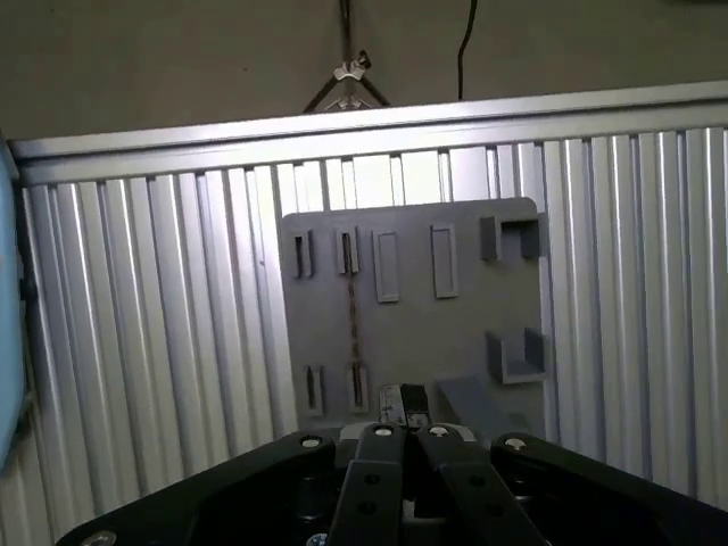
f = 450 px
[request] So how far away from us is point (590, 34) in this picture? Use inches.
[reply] about 43.1 inches
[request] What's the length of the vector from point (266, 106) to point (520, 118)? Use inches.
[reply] about 33.5 inches
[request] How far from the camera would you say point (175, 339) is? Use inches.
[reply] about 14.6 inches
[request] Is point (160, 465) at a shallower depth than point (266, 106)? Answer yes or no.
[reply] yes
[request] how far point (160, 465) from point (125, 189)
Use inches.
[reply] about 9.1 inches
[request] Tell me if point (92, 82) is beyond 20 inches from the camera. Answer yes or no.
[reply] yes
